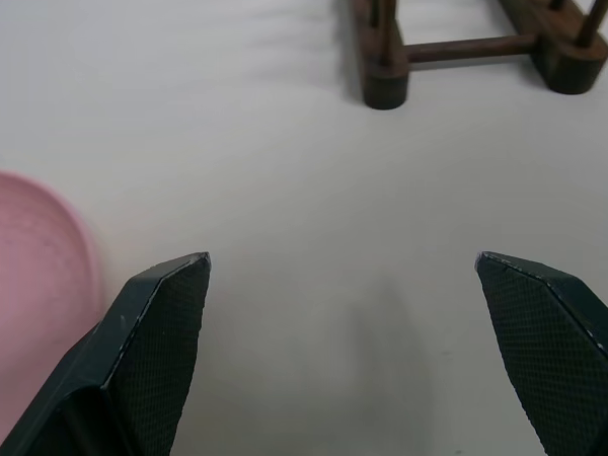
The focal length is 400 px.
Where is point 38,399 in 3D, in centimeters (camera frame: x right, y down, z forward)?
(-3.8, 2.4, 5.6)

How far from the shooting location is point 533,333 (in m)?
0.08

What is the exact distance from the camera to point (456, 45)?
8.38 inches

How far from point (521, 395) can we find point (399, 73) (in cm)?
15.6

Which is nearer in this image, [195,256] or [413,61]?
[195,256]

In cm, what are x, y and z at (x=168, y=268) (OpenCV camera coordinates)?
(-2.9, 0.9, 8.5)

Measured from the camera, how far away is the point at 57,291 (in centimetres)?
15.4

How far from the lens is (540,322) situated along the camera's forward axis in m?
0.07

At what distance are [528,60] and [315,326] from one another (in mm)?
195

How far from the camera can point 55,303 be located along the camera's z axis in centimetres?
15.2

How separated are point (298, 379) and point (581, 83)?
0.20 metres

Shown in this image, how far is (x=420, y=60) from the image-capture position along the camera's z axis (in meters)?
0.21

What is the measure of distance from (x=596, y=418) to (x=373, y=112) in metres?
0.17

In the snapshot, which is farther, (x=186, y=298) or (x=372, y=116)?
(x=372, y=116)

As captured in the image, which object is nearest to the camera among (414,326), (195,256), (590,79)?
(195,256)

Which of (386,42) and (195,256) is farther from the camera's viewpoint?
(386,42)

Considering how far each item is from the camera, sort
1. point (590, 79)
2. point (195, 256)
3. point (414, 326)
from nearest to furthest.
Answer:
point (195, 256) < point (414, 326) < point (590, 79)

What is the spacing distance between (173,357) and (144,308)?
0.01 meters

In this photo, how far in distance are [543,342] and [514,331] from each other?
12mm

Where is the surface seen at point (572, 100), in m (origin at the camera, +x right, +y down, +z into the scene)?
(0.139, -0.066, 0.204)

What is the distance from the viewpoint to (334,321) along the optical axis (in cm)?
14.6

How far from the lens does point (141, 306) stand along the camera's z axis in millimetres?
68

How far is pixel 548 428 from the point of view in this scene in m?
0.07
